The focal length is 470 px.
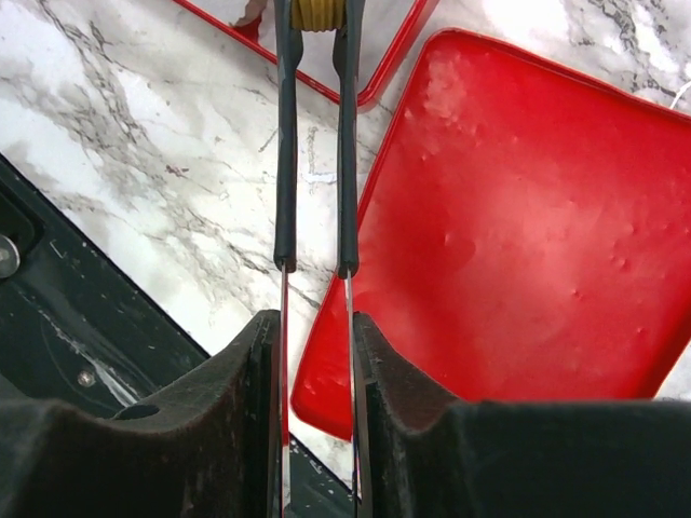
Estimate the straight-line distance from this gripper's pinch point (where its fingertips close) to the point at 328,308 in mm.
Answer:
143

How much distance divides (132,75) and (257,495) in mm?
258

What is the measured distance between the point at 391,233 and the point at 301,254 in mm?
56

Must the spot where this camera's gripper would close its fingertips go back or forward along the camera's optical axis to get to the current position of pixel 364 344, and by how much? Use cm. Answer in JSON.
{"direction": "back", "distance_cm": 3.9}

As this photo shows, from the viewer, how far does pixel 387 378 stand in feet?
0.294

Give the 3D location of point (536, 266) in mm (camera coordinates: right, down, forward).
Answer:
(110, 4, 273)

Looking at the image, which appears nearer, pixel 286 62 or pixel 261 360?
pixel 261 360

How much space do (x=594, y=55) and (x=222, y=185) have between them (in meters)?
0.216

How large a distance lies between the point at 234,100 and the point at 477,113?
0.137 m

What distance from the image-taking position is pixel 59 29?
0.882 ft

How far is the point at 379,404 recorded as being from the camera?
0.076 m

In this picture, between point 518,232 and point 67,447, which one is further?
point 518,232

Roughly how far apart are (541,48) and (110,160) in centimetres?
25.6

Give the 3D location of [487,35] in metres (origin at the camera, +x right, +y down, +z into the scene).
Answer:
(0.075, -0.119, 0.249)

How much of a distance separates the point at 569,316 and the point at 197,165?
0.240 meters

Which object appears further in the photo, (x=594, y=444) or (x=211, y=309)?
(x=211, y=309)

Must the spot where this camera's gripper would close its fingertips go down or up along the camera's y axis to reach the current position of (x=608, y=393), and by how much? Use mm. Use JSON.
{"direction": "down", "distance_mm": 62}

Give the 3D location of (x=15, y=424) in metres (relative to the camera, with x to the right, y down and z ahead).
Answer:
(-0.023, 0.012, 0.032)

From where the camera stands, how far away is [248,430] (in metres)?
0.088

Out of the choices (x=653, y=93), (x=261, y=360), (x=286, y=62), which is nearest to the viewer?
(x=261, y=360)

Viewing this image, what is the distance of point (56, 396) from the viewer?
327 millimetres

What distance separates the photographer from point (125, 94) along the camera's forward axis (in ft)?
0.900

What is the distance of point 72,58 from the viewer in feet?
0.893

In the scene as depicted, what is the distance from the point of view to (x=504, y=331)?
0.933 feet

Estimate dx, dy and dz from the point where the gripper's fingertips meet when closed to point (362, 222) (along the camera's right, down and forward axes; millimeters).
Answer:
(19, -41, 128)

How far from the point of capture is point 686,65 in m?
0.244

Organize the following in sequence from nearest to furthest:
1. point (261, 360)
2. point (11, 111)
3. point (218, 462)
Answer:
point (218, 462), point (261, 360), point (11, 111)
